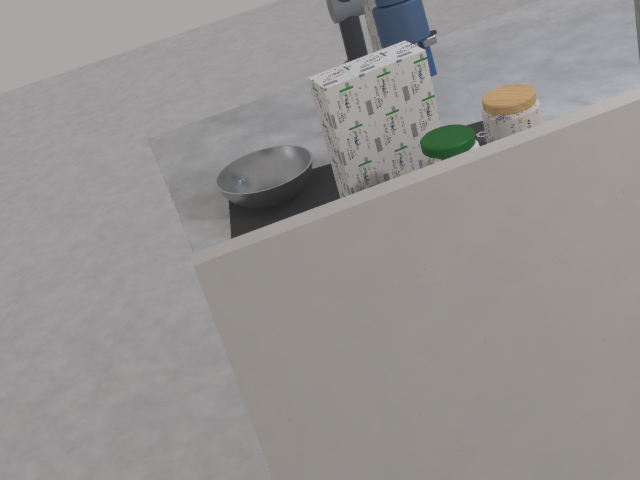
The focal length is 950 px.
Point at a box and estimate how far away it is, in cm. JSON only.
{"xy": [375, 115], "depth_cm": 130.3}
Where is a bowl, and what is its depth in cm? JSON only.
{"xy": [265, 176], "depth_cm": 155.5}
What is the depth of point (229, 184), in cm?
152.6
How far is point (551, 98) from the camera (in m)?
1.567
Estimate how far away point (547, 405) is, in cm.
87.7
